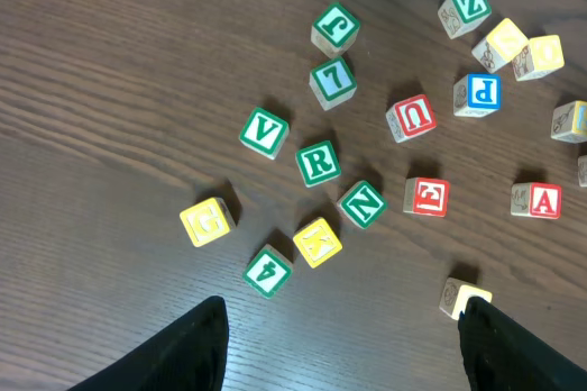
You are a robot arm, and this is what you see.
- With the camera looking straight north, which compass direction, east or west, leads from the yellow cube near (208,220) toward the red-faced block near (424,190)?
- East
- If a robot correctly reported which side of the red-faced block near (424,190) the yellow cube near (208,220) is on, what did it report, right or left?
- Left
- Which direction, left or right, do you sweep the yellow block near (507,38) to get it closer to the gripper, as the camera sees it?
- Left
- To get the yellow block near (507,38) out of the picture by the longest sideways route, do I slide it right or left?
- Left
